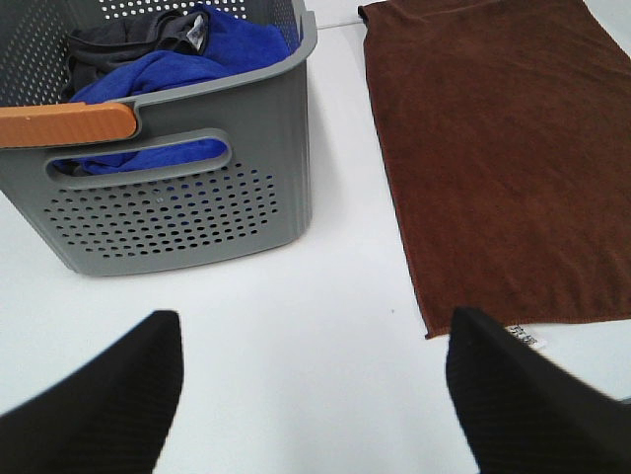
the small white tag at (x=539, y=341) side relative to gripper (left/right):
right
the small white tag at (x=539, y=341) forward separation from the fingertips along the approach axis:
21.2cm
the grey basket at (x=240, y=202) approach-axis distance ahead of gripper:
25.5cm
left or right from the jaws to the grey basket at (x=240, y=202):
left
